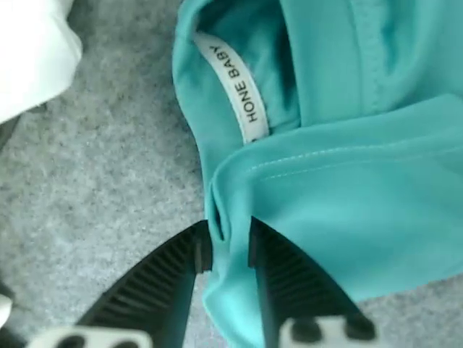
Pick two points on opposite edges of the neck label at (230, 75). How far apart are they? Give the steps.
Physical size ≈ 4.0 cm
Edges: (211, 35), (261, 137)
Size in pixels = √((261 − 211)² + (137 − 35)²) = 114 px
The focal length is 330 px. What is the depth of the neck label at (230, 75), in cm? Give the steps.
Depth = focal length × physical size ÷ size in pixels = 330 × 4.0 ÷ 114 = 11.6 cm
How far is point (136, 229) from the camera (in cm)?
15.3
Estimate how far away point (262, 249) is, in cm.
11.3
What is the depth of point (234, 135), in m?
0.122
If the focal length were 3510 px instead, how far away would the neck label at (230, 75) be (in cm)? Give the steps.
Depth = focal length × physical size ÷ size in pixels = 3510 × 4.0 ÷ 114 = 123.2 cm
